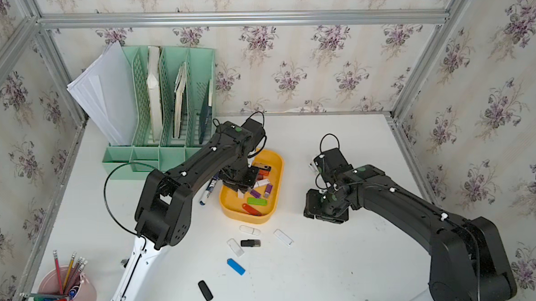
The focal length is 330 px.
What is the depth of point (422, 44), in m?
1.057
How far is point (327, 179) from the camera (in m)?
0.748
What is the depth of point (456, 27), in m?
0.975
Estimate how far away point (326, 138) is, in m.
0.768
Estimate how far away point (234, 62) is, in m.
1.121
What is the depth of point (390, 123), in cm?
124.4
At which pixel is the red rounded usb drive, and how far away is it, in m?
(245, 206), 0.984 m
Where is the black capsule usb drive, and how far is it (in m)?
(208, 294), 0.827 m
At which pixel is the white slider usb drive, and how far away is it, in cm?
(225, 276), 86.0 cm
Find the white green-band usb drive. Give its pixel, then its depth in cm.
(254, 231), 93.2 cm
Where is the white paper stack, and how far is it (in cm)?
(106, 90), 96.5 cm
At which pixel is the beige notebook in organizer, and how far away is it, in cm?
(181, 80), 103.0 cm
